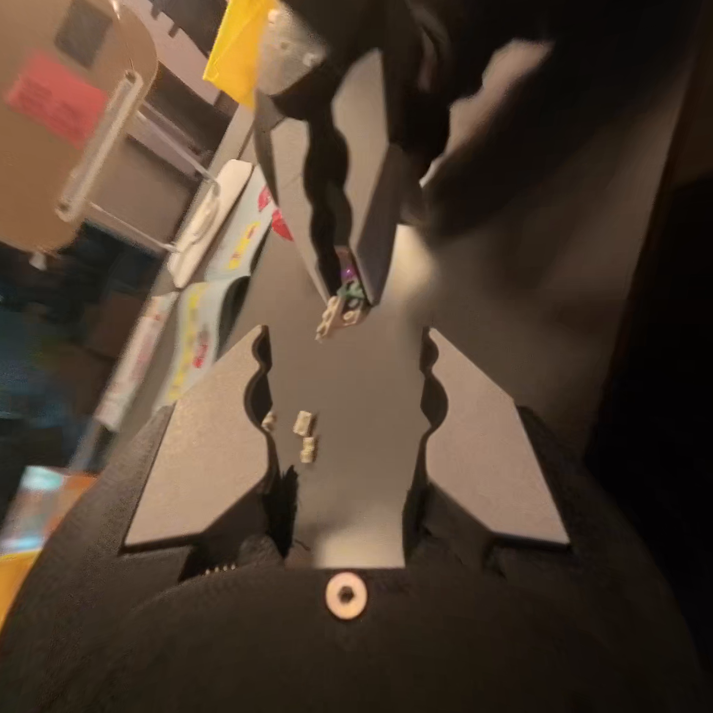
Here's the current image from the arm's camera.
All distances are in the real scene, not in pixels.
* **the spot at pixel (190, 443) distance from the spot at pixel (10, 17):** 64.8 cm.
* **distance from the spot at pixel (444, 451) to the spot at pixel (441, 498):** 1.2 cm.
* **depth at the spot at pixel (10, 17):** 40.5 cm.
* **the spot at pixel (444, 451) range from camera:** 7.8 cm.
* **the spot at pixel (146, 106) / the spot at pixel (20, 82) distance:** 434.2 cm.
